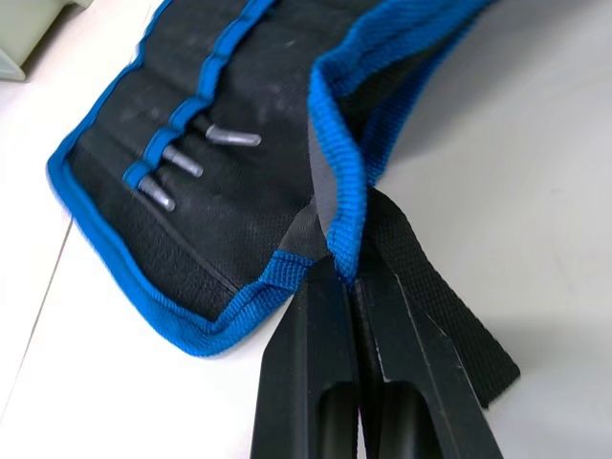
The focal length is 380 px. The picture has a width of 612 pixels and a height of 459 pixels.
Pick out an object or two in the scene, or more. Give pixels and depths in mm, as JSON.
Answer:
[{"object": "black strap", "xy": [430, 297], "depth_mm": 87}]

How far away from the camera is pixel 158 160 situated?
15.9 centimetres

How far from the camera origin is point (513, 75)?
10.5cm

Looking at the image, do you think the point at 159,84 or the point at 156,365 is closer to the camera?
the point at 156,365

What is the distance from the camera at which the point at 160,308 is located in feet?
0.422

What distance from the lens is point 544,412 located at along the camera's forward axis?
73 mm

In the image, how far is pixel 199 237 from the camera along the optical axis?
0.132 m

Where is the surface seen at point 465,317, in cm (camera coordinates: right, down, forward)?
(3.6, 2.0, 8.5)

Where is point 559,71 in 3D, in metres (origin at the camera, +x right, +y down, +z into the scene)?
(0.069, -0.043, 0.101)

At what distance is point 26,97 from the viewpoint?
0.951ft

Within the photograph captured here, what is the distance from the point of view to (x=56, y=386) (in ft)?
0.461

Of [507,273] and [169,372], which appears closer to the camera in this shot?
[507,273]

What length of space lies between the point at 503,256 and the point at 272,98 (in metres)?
0.099

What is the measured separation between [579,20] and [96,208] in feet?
0.620

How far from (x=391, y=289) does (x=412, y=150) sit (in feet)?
0.168

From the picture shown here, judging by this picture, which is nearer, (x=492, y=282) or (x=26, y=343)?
(x=492, y=282)

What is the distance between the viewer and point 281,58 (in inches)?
5.78

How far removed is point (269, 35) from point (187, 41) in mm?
51
